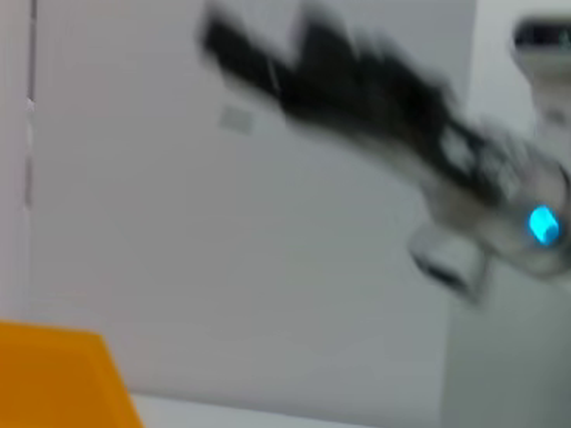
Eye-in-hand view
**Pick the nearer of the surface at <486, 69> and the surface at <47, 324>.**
the surface at <47, 324>

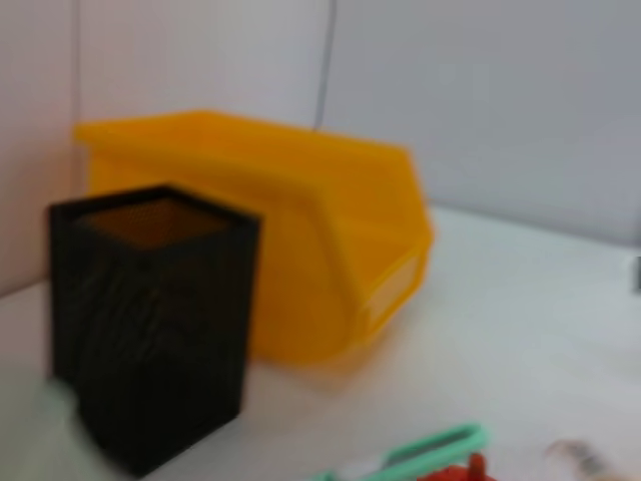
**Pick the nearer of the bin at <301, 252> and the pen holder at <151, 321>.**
the pen holder

